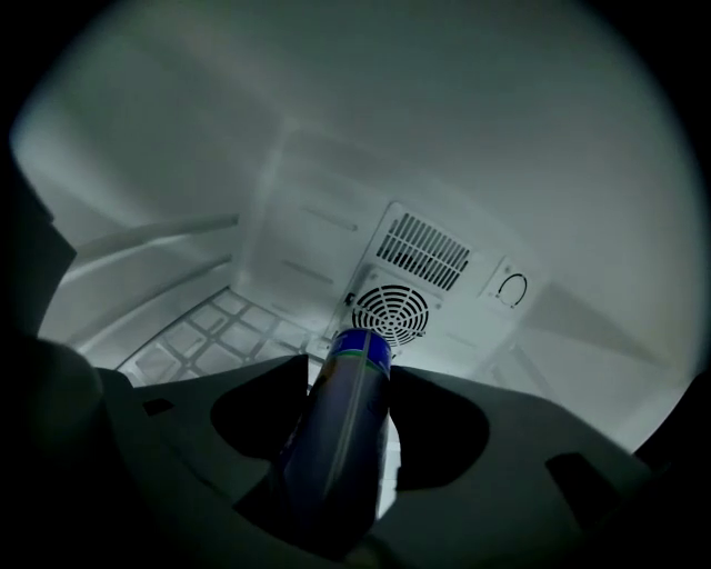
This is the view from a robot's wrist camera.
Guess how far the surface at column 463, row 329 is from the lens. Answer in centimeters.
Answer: 19.6
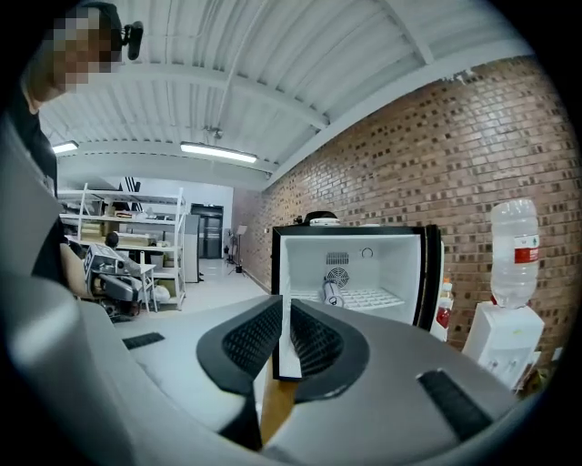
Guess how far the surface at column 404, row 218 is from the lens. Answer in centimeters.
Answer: 91.2
